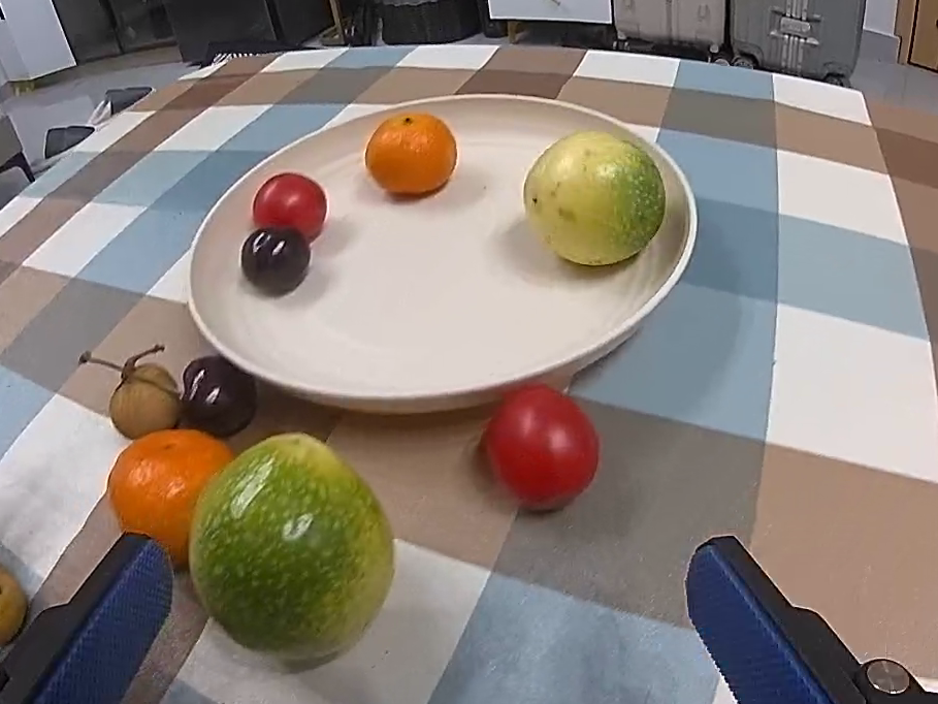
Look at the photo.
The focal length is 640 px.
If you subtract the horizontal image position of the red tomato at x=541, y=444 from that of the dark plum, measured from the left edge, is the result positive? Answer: no
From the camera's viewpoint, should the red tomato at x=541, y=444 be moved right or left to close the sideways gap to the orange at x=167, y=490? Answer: left
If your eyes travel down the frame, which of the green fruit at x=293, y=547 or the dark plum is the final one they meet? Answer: the green fruit
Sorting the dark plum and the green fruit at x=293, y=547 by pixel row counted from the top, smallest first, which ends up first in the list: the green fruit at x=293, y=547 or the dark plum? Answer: the dark plum
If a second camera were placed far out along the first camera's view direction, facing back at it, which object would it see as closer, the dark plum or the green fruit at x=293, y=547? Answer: the dark plum
